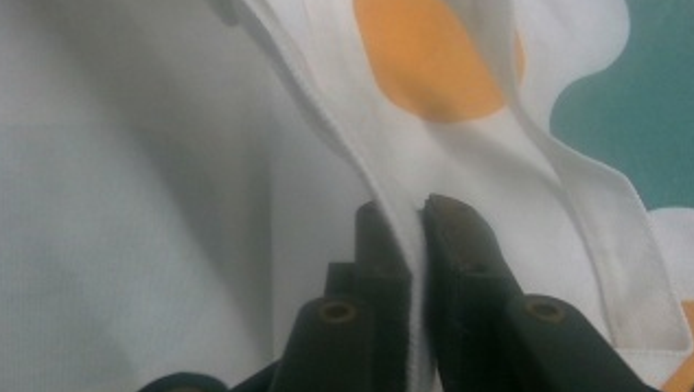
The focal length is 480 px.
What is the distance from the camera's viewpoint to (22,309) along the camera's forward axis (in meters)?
0.164

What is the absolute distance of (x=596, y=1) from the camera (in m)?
0.241

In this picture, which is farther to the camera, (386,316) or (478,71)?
(478,71)

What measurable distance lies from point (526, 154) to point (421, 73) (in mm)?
58

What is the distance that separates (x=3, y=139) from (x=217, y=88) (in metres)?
0.081

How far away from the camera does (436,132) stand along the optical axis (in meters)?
0.201

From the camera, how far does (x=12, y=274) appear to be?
168 mm

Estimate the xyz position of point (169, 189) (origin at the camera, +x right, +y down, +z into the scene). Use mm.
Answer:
(-67, -2, 185)

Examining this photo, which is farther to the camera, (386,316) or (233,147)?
(233,147)

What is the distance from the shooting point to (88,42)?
0.670 feet

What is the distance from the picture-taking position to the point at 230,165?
18.9 cm

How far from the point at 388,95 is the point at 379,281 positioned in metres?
0.139

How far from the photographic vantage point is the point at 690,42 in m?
0.232

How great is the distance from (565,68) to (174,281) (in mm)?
200

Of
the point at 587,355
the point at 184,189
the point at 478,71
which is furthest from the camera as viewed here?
the point at 478,71

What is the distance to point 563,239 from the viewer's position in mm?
184

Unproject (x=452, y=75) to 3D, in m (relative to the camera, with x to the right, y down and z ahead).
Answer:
(0.047, -0.054, 0.212)
